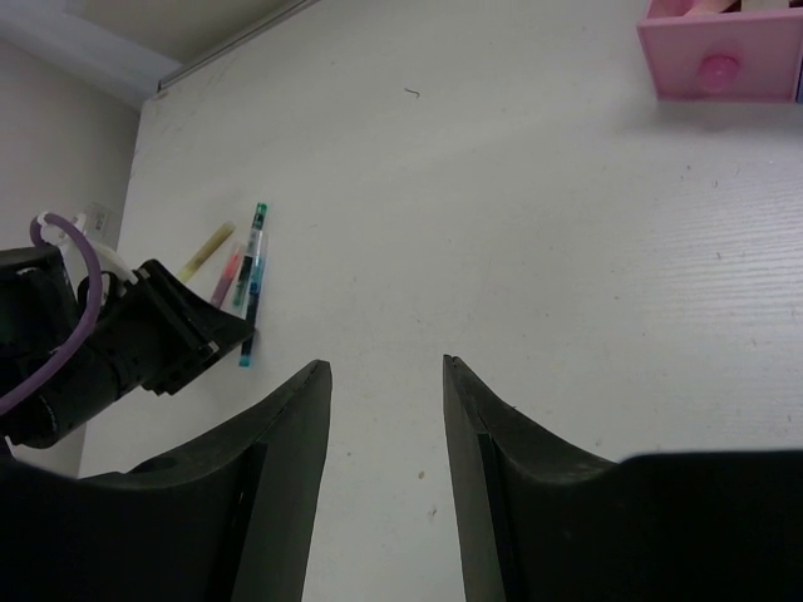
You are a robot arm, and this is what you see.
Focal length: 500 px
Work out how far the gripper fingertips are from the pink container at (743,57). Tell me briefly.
The separation between the fingertips and the pink container at (743,57) measures 25.8cm.
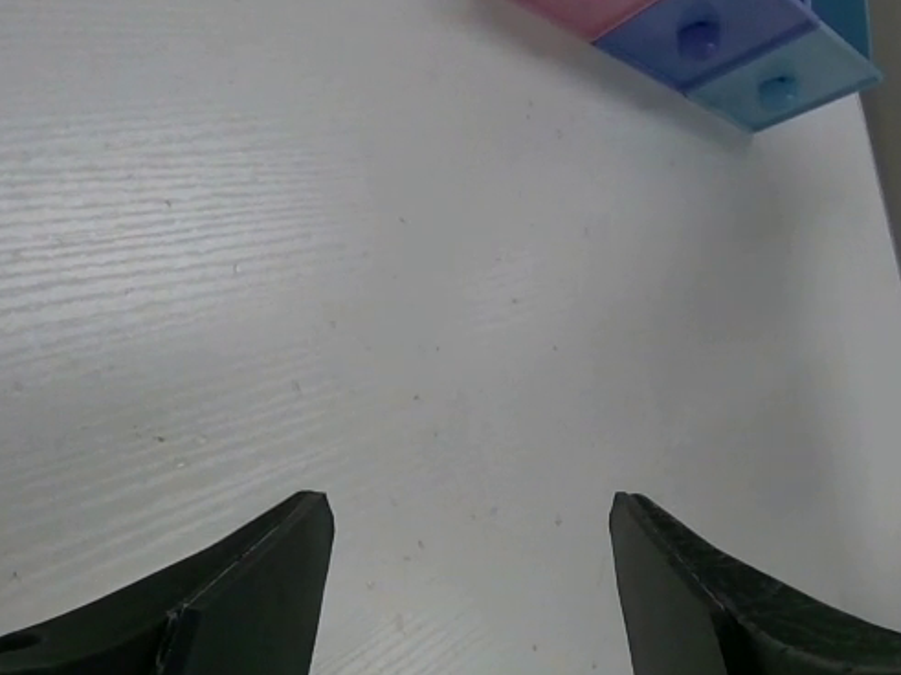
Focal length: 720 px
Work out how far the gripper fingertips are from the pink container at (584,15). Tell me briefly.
The separation between the fingertips and the pink container at (584,15) measures 26.6cm.
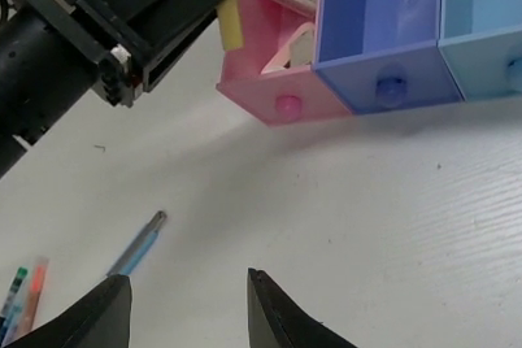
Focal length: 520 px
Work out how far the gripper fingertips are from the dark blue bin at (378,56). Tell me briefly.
The separation between the fingertips and the dark blue bin at (378,56) measures 21.3cm.
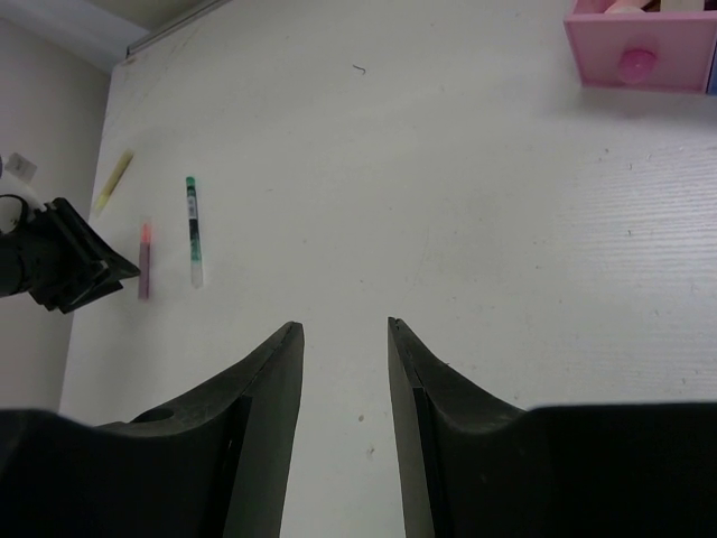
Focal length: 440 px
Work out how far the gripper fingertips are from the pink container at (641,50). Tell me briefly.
The separation between the fingertips and the pink container at (641,50) measures 24.6cm.
